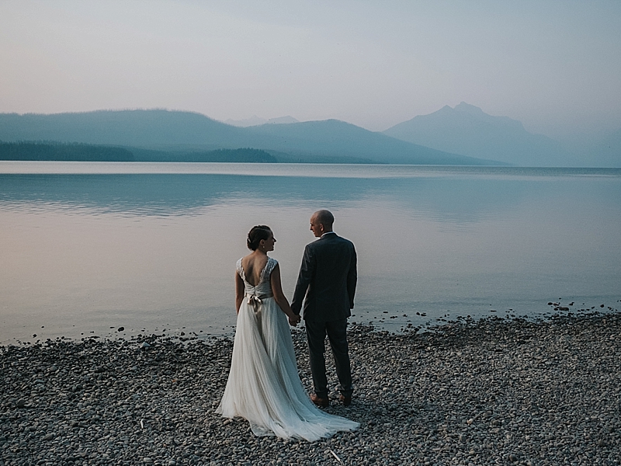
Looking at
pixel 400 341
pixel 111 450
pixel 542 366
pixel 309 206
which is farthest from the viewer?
pixel 309 206

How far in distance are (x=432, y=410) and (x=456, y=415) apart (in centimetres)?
30

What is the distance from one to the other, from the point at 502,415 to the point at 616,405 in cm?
158

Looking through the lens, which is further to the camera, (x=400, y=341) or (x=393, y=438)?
(x=400, y=341)

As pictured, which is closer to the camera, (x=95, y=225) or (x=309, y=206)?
(x=95, y=225)

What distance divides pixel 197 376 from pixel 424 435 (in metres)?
3.66

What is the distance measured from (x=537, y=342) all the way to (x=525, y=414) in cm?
378

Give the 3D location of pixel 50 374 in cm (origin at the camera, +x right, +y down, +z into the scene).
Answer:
(-389, 212, 878)

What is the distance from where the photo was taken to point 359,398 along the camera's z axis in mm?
7744

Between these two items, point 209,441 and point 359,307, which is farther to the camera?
point 359,307

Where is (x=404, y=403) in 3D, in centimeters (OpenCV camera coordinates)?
(120, 218, 755)

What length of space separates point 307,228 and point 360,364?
20.6 metres

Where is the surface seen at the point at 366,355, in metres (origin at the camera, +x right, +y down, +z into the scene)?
(0.94, 2.04, 9.84)

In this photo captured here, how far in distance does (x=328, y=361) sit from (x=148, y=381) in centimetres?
278

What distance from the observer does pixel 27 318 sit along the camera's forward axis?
12919mm

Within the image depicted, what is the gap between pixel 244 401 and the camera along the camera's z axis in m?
6.86

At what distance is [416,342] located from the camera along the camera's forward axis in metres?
10.8

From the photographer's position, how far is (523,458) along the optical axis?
6033 mm

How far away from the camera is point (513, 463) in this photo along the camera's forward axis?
593cm

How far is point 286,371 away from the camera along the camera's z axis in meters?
6.92

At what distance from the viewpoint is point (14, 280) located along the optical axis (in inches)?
676

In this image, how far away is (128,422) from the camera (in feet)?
22.8

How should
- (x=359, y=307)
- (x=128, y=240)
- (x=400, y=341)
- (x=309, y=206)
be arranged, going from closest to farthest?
1. (x=400, y=341)
2. (x=359, y=307)
3. (x=128, y=240)
4. (x=309, y=206)
